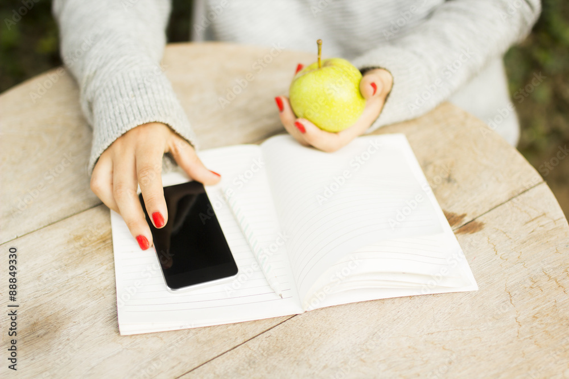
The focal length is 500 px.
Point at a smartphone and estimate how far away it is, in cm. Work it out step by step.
Location: (191, 240)
Opposite edges: (176, 184), (202, 286)
Size in the image = sqrt((202 - 176)^2 + (286 - 184)^2) = 105 px
Real size: about 10.0 cm
Distance from the camera = focal length * real size / size in the image = 500 * 10.0 / 105 = 47.6 cm
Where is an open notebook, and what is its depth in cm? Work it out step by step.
Location: (305, 236)
Opposite edges: (117, 276), (438, 208)
Size in the image = sqrt((438 - 117)^2 + (276 - 208)^2) = 328 px
Real size: about 30.8 cm
Distance from the camera = focal length * real size / size in the image = 500 * 30.8 / 328 = 47.0 cm
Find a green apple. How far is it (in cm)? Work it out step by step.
Location: (328, 93)
Opposite edges: (307, 66), (350, 125)
Size in the image = sqrt((350 - 307)^2 + (125 - 66)^2) = 73 px
Real size: about 8.0 cm
Distance from the camera = focal length * real size / size in the image = 500 * 8.0 / 73 = 54.8 cm
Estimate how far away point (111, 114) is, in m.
0.546
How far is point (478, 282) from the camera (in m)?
0.460
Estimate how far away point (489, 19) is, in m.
0.665
